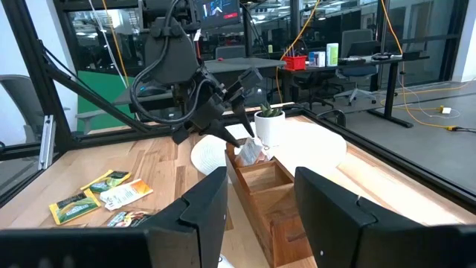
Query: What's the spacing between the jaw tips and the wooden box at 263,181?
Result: about 12.0 in
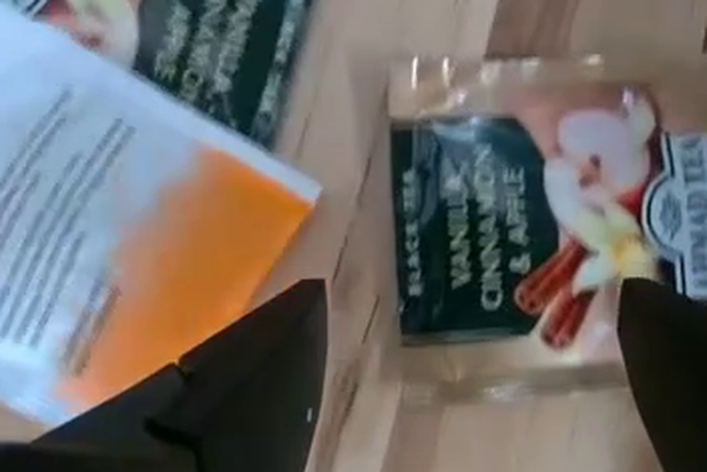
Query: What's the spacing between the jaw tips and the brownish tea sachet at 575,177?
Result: about 1.4 in
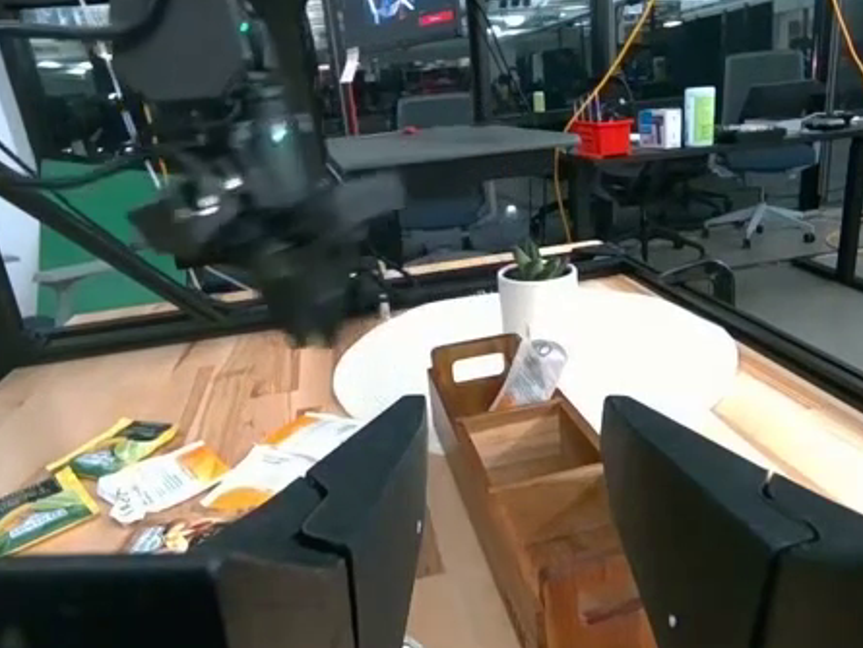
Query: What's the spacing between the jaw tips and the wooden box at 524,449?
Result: about 12.1 in
